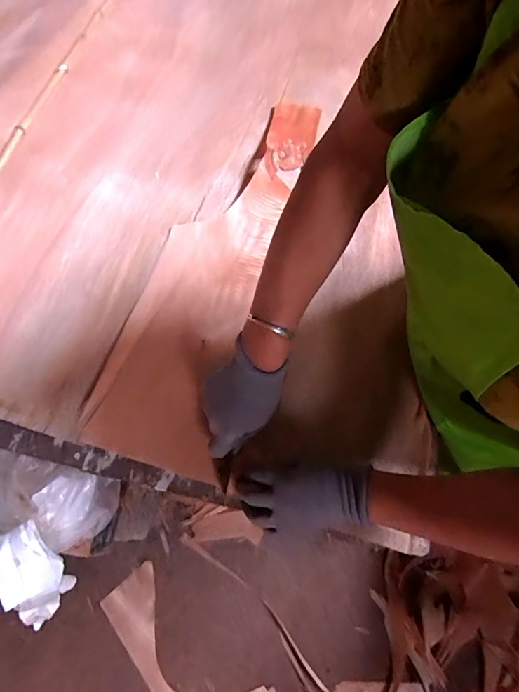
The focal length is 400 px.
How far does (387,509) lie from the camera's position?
1.318 feet

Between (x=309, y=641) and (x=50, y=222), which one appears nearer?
(x=50, y=222)

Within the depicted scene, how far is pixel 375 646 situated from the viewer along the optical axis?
1048 millimetres

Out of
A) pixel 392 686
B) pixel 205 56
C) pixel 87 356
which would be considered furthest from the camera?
pixel 392 686

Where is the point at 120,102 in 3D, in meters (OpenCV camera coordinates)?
(-0.272, -0.477, 0.782)

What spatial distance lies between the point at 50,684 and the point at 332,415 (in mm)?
1192

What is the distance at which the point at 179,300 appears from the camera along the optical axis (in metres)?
0.588

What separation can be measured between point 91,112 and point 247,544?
1140 millimetres

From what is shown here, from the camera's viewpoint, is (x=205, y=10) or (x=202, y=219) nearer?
(x=202, y=219)

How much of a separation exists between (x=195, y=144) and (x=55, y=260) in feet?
1.063

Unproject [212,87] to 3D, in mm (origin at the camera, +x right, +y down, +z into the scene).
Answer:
(-96, -523, 806)

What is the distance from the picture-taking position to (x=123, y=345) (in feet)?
1.846

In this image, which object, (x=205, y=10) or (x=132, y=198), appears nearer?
(x=132, y=198)

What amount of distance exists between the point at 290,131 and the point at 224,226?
0.771ft

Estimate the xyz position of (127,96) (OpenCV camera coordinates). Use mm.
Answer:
(-262, -495, 790)

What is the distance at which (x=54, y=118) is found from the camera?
30.43 inches

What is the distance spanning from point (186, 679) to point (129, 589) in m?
0.267

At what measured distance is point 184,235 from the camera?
0.643 metres

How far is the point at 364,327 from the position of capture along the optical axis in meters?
0.558

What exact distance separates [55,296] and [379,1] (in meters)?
0.899

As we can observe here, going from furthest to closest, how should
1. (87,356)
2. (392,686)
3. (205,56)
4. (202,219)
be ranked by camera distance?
(392,686) > (205,56) > (202,219) > (87,356)

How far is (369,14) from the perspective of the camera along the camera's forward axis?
83.5 cm

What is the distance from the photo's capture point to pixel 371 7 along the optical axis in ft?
2.768
